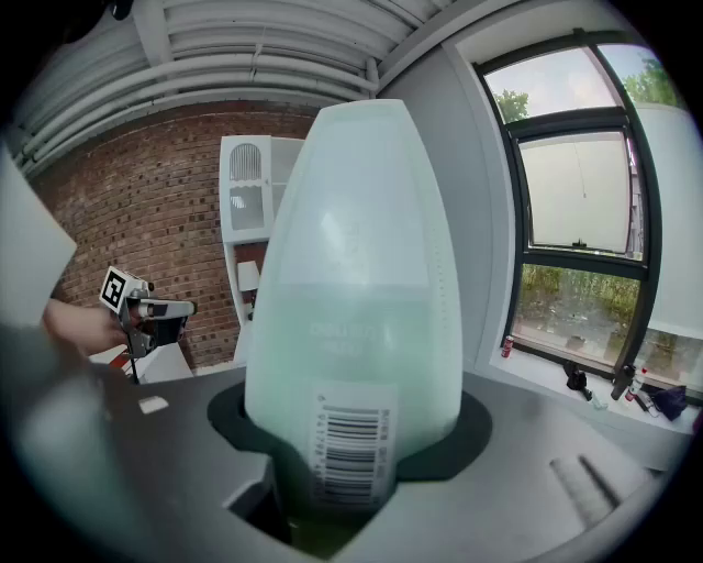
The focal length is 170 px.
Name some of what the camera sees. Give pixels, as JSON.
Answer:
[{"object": "plastic bottle", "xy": [352, 286]}]

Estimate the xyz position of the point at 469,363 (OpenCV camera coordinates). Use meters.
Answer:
(0.874, 0.626, 0.993)

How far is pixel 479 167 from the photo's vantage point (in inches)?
28.51

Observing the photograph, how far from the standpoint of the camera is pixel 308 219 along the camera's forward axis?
0.244 feet

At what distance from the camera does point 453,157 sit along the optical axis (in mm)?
841

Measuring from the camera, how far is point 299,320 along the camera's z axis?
61 mm

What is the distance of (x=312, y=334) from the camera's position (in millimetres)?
59

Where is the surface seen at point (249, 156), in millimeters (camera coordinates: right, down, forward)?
(-595, -717, 753)

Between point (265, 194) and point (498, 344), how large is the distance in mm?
1801

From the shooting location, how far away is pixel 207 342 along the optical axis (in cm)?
107.2

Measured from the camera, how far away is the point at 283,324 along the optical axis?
0.062 meters

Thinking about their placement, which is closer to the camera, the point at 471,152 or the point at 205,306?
the point at 471,152

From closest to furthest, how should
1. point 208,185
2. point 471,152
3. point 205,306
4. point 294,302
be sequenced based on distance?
point 294,302
point 471,152
point 208,185
point 205,306

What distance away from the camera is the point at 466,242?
923mm

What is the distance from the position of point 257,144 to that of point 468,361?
6.633 ft

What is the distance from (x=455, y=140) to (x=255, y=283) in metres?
1.624

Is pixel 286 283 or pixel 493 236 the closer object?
pixel 286 283

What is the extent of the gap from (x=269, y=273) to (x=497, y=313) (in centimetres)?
120.3
